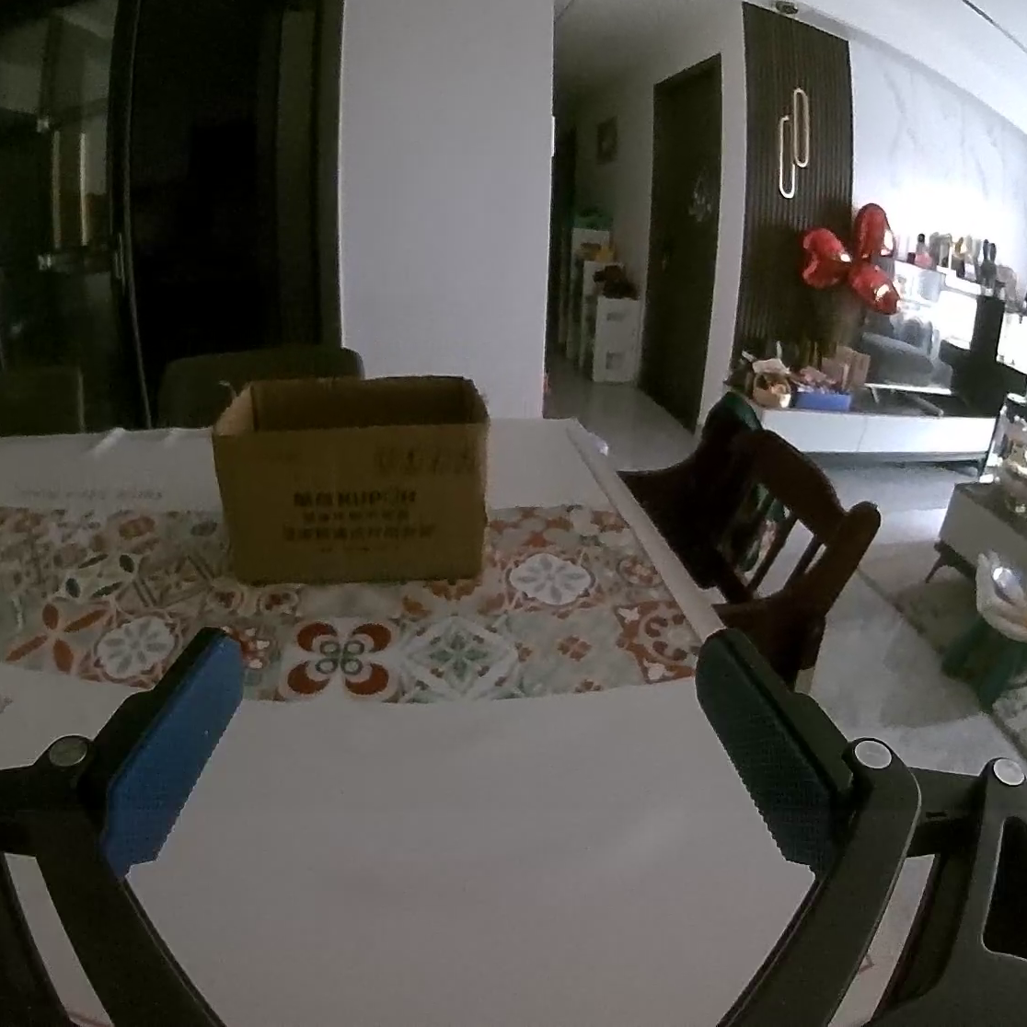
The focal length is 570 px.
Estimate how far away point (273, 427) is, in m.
0.568
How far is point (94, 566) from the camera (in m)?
0.493
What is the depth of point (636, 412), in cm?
326.2
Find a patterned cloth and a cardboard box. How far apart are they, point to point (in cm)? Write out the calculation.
Patterned cloth: at (101, 596), depth ≈ 44.8 cm
Cardboard box: at (347, 480), depth ≈ 45.2 cm
Gap in the image plane ≈ 27.6 cm
Depth gap = 45.2 - 44.8 = 0.4 cm
Total distance = sqrt(gap in the image plane^2 + depth gap^2) = sqrt(27.6^2 + 0.4^2) = 27.6 cm
